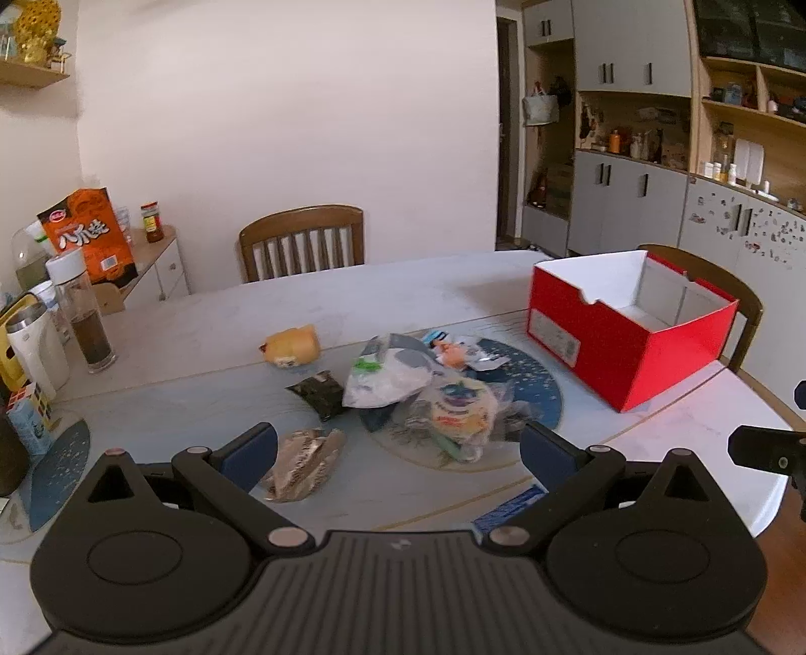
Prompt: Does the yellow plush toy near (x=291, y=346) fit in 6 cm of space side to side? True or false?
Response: True.

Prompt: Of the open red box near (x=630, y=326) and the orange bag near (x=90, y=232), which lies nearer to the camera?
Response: The open red box.

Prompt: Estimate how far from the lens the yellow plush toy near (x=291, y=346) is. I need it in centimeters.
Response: 45.2 cm.

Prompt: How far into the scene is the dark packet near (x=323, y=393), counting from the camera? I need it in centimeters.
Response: 39.7 cm.

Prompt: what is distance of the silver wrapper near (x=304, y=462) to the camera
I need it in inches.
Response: 11.5 in.

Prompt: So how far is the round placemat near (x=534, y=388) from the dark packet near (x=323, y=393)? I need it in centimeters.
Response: 24.0 cm.

